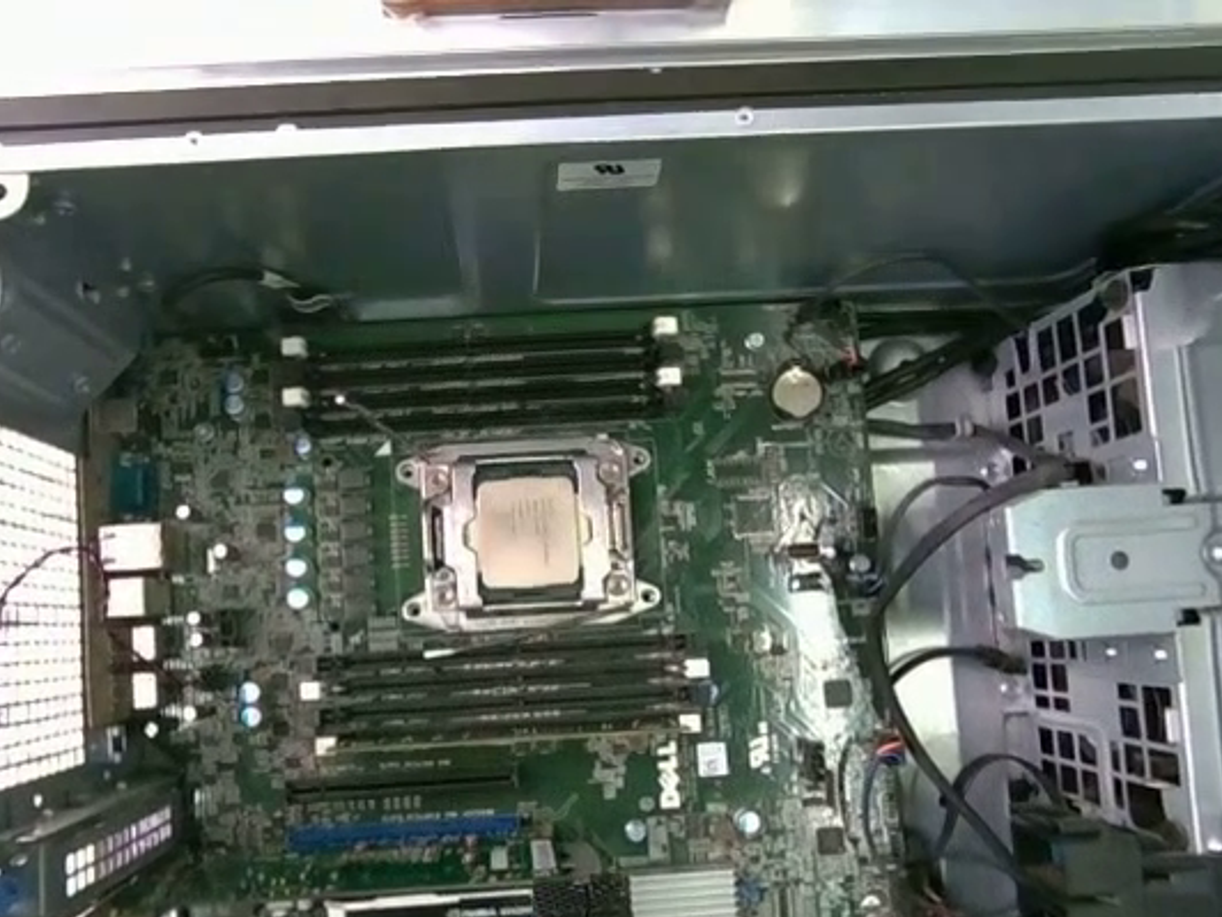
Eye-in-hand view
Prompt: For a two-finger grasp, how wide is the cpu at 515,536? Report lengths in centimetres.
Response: 4.1

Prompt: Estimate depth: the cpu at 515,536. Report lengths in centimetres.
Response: 36.1

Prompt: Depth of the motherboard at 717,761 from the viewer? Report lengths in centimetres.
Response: 36.3

